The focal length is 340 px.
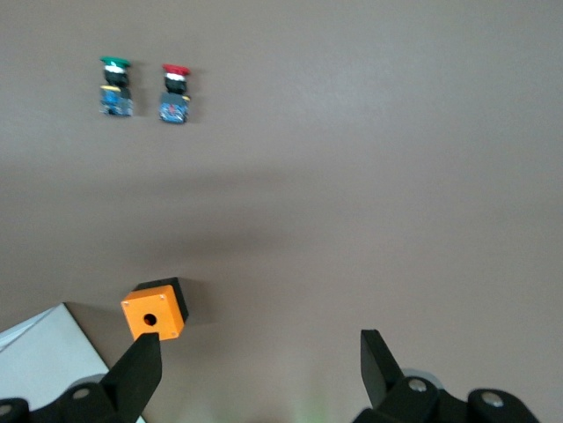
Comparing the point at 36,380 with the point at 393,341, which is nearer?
the point at 36,380

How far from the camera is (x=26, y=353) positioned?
0.487 metres

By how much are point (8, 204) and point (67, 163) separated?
127mm

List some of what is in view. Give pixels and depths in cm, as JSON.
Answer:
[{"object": "orange box", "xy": [157, 310], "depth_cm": 53.0}, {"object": "red button", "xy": [173, 93], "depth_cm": 48.9}]

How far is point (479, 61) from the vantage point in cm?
49.5

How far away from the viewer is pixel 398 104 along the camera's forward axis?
51.1cm

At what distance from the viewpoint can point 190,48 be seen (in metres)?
0.497

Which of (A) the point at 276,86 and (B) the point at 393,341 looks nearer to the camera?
(A) the point at 276,86

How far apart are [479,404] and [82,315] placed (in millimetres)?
669

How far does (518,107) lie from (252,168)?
1.364ft

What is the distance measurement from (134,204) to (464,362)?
0.647 meters

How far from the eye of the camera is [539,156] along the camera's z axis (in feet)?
1.728

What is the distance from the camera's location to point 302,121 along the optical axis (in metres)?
0.519

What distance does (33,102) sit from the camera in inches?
20.31

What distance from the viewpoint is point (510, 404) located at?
9.2 centimetres

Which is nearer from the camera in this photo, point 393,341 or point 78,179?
point 78,179

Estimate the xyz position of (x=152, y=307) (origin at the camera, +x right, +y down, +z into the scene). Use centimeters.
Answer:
(-20.5, 14.8, 53.0)

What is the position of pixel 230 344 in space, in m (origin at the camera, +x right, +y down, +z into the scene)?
(-0.097, 0.238, 0.616)
